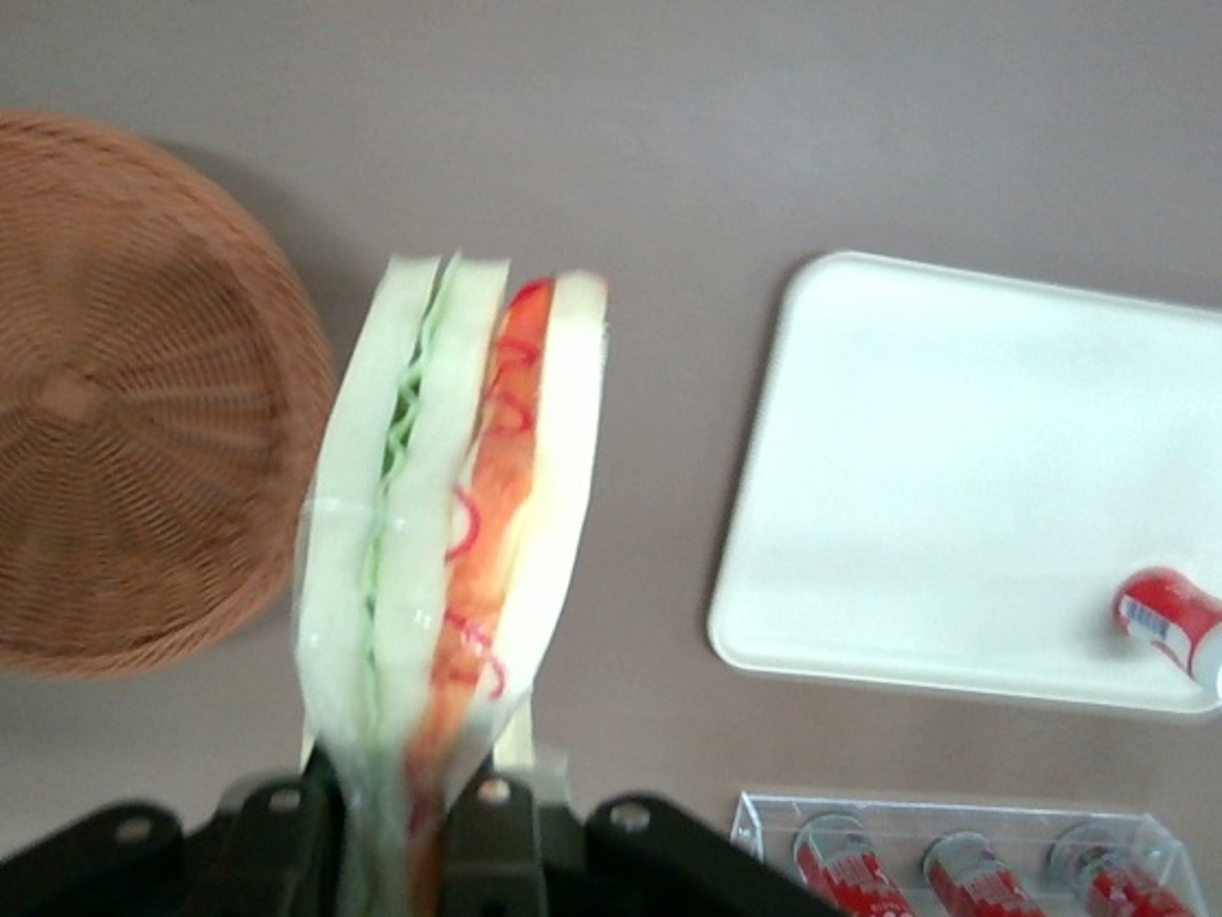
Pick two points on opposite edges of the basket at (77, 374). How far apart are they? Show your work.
Real size ~ 29.0 cm
Opposite edges: (75, 119), (75, 674)
Size in pixels = 674 - 119 = 555 px
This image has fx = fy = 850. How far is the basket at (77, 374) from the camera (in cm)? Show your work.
Depth = focal length * real size / size in pixels = 850 * 29.0 / 555 = 44.4 cm
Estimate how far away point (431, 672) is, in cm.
12.4
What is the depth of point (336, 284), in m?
0.469
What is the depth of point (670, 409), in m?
0.500
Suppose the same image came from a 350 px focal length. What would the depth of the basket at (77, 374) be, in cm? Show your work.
Depth = focal length * real size / size in pixels = 350 * 29.0 / 555 = 18.3 cm
